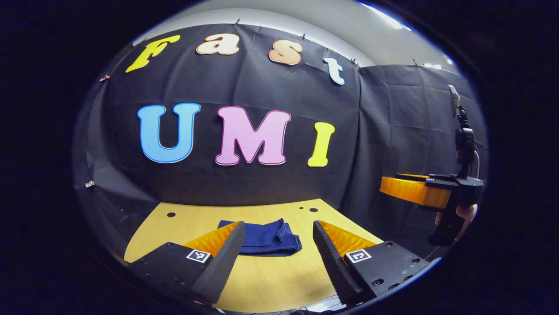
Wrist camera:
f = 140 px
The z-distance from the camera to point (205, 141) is 20.9in.
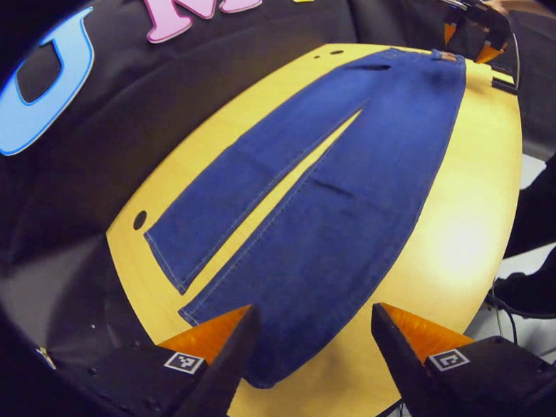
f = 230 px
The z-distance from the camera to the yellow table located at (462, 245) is 7.8in.
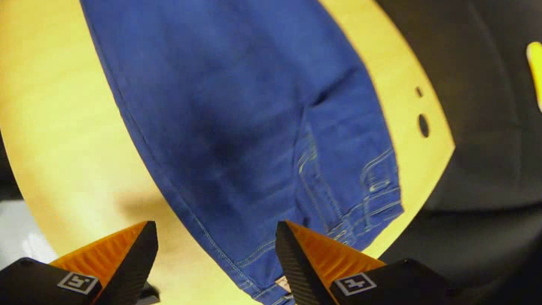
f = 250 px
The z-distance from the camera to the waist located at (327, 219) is 11.1in.
